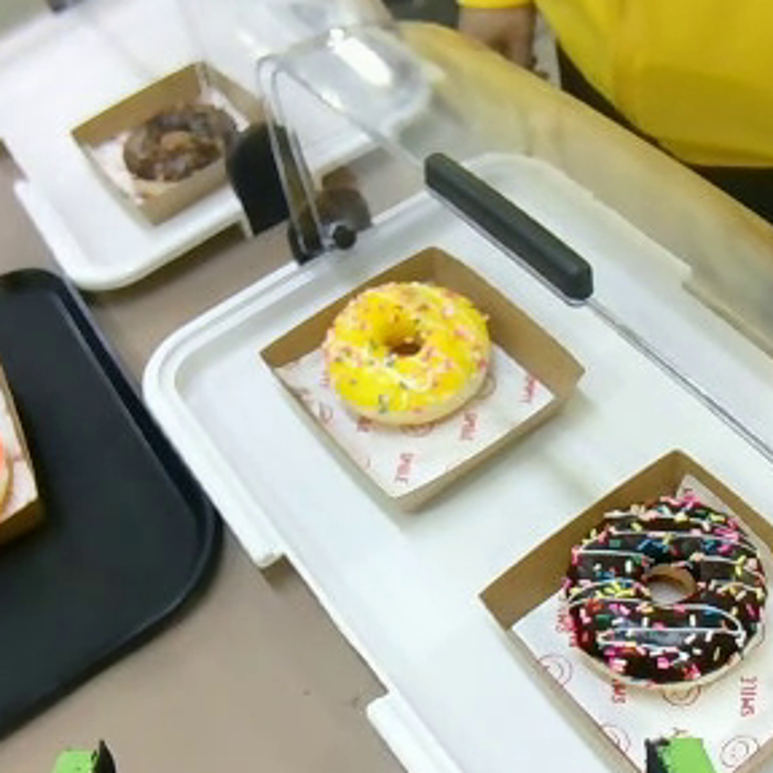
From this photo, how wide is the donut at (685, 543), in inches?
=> Roughly 3.5 inches
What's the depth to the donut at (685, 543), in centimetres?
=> Roughly 43.4 centimetres
